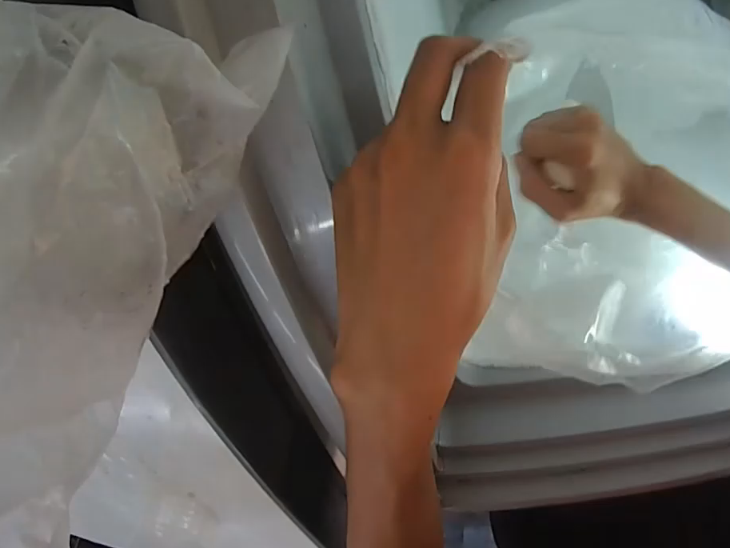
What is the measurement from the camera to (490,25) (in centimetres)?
64.4

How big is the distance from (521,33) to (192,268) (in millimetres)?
563

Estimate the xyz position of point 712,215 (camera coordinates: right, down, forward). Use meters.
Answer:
(0.227, -0.042, 0.264)

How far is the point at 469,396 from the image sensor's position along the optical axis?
331 millimetres

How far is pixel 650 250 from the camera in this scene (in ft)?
1.01

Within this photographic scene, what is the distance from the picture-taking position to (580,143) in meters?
0.27

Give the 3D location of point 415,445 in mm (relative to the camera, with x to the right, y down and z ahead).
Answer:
(19, 70, 192)

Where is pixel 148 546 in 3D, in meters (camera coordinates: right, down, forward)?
(-0.161, 0.181, 0.279)

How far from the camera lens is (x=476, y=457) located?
295 mm

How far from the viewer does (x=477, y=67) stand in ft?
0.52

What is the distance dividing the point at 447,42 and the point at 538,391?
0.26m

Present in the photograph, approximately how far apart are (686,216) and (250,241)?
0.890ft

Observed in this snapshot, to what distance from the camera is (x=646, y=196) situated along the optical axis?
28.7 cm

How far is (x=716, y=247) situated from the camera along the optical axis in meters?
0.26

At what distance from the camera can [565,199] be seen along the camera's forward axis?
0.957 feet
